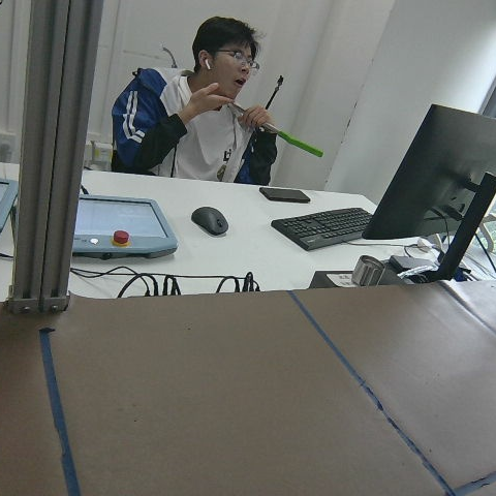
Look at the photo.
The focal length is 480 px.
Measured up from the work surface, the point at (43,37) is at 27 cm.
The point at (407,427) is 0 cm above the work surface.
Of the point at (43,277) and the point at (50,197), the point at (50,197) is higher.
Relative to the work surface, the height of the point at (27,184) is 14 cm.
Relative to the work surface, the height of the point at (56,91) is 23 cm.
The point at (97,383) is 0 cm above the work surface.
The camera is 43 cm above the work surface.
